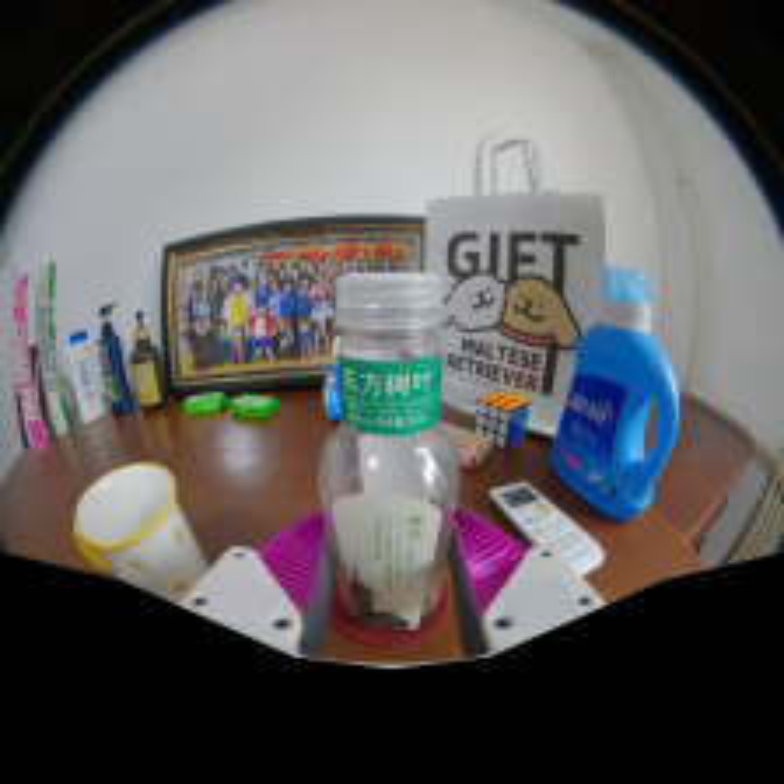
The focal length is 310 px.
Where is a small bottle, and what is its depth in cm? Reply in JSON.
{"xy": [386, 474], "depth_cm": 10.1}
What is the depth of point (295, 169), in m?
0.51
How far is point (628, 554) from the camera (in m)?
0.18
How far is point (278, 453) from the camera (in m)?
0.37
